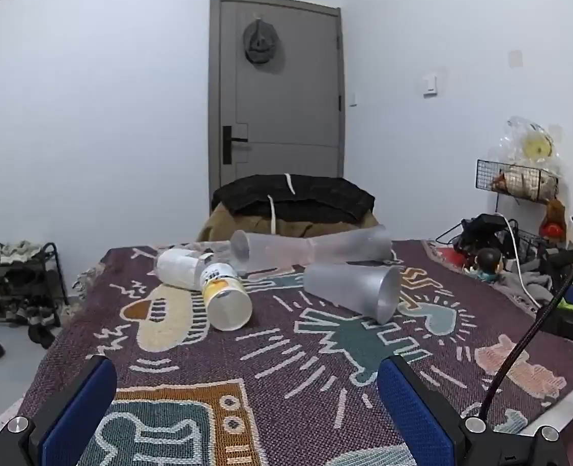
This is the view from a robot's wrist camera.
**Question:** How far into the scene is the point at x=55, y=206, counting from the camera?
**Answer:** 1.56 meters

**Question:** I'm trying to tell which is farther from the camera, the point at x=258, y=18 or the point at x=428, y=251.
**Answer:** the point at x=258, y=18

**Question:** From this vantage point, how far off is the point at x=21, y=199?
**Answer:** 1.46 meters

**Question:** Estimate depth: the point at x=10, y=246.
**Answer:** 1.39 meters

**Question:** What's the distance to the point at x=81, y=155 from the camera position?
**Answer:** 1.56 meters

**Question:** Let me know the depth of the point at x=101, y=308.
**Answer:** 0.40 meters

